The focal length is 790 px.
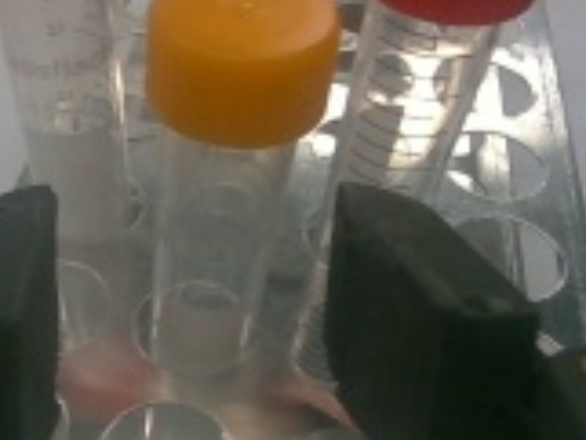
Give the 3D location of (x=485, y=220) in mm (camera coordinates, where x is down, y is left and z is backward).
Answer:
(0, -32, -146)

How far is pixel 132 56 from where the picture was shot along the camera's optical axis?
17.1 cm

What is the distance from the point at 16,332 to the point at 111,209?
60 mm

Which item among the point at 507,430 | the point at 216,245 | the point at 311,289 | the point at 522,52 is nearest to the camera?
the point at 507,430

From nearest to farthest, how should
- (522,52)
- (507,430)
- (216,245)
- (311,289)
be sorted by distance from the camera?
1. (507,430)
2. (216,245)
3. (311,289)
4. (522,52)

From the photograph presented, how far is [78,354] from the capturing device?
0.384 ft

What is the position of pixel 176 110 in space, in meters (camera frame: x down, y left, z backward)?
(-0.012, 0.013, -0.085)

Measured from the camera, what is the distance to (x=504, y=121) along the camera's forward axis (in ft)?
0.54

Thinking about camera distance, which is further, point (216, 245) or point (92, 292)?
point (92, 292)

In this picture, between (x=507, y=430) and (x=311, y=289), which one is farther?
(x=311, y=289)

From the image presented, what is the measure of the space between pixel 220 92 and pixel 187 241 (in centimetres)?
2.5

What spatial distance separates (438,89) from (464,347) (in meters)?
0.04

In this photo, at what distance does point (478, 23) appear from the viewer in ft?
0.31

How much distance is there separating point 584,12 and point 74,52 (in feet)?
0.93

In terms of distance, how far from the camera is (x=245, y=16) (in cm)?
8.5

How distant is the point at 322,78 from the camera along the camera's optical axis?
0.09m

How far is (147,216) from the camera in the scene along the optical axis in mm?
137

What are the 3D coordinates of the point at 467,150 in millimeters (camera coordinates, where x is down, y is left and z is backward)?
(-13, -32, -158)

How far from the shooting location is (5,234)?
0.273ft

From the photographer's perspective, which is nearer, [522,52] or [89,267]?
[89,267]

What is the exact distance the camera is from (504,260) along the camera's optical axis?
5.49 inches

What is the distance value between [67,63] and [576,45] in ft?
0.86

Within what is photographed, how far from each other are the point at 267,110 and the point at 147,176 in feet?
0.22
